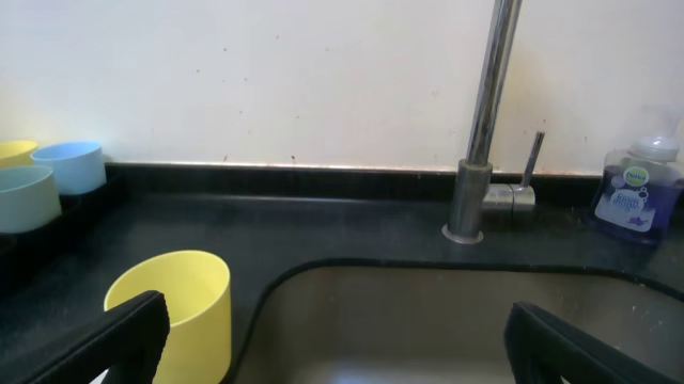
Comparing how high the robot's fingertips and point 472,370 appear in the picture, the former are higher.
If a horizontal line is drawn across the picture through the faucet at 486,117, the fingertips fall below it.
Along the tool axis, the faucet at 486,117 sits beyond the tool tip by 28cm.
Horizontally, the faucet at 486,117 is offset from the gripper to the right.
